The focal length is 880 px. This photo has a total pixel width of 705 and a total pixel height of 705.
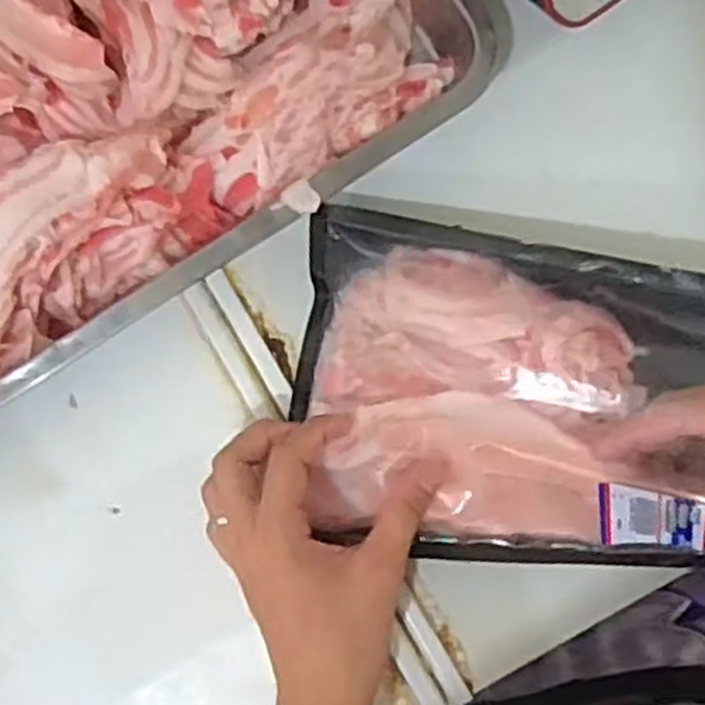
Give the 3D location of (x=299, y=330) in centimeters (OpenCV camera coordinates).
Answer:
(-3.1, -1.1, 50.1)

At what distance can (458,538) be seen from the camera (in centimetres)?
46.9

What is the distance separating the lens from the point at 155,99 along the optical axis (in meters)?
0.508

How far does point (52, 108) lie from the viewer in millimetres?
492

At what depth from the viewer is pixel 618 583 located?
488 mm

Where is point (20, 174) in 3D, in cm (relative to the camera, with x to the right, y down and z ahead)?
(-18.1, -9.5, 47.5)

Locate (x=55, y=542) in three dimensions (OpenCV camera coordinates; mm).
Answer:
(-174, 112, 504)

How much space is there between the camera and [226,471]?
1.521ft

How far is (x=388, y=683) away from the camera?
48.7 centimetres

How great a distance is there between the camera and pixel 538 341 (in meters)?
0.471

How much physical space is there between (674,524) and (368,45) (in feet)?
1.000

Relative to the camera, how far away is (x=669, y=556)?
45.0cm

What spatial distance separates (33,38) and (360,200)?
0.197 m

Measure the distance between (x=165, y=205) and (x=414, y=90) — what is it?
0.156m

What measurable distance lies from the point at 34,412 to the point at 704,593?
518 mm

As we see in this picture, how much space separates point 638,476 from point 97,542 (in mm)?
303

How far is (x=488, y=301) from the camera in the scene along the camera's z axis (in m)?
0.483

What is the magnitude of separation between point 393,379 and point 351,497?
0.069 meters
